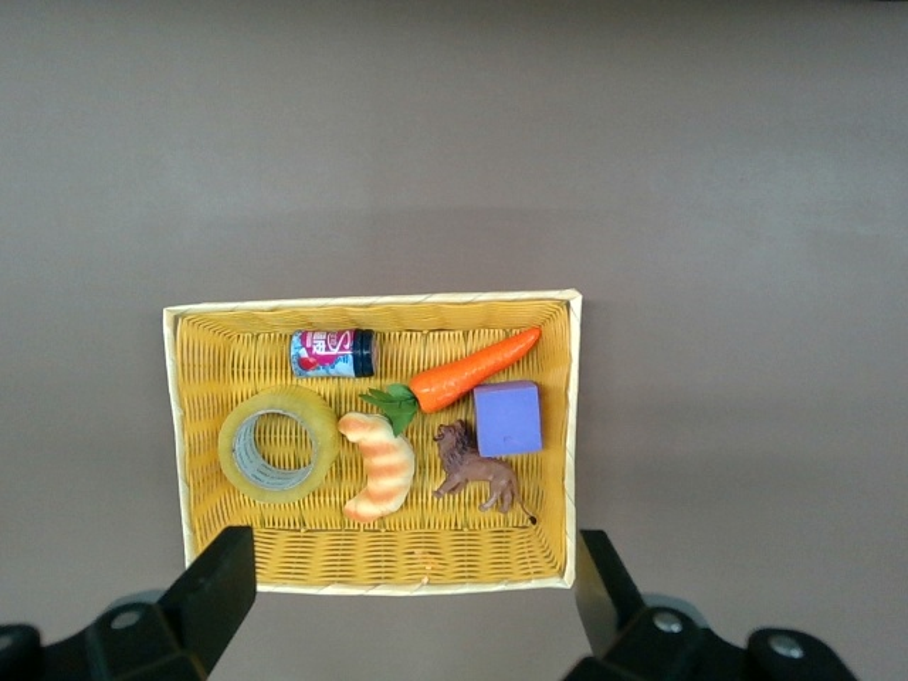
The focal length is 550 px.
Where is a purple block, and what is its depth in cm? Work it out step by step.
Pixel: (508, 429)
Opposite edges: (505, 383), (510, 452)
Apparent span = √((510 − 505)² + (452 − 383)²) = 69 px
True span ≈ 6.6 cm
Depth = focal length × true span ÷ apparent span = 550 × 6.6 ÷ 69 = 52.6 cm
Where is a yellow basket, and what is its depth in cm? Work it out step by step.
Pixel: (229, 348)
Opposite edges: (177, 452), (574, 439)
Apparent span = √((574 − 177)² + (452 − 439)²) = 397 px
True span ≈ 38.3 cm
Depth = focal length × true span ÷ apparent span = 550 × 38.3 ÷ 397 = 53.1 cm
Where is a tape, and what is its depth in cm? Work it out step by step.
Pixel: (253, 475)
Opposite edges: (237, 486), (323, 400)
Apparent span = √((323 − 237)² + (486 − 400)²) = 122 px
True span ≈ 11.8 cm
Depth = focal length × true span ÷ apparent span = 550 × 11.8 ÷ 122 = 53.2 cm
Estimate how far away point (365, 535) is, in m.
0.590
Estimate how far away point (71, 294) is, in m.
0.570
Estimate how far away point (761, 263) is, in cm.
56.0
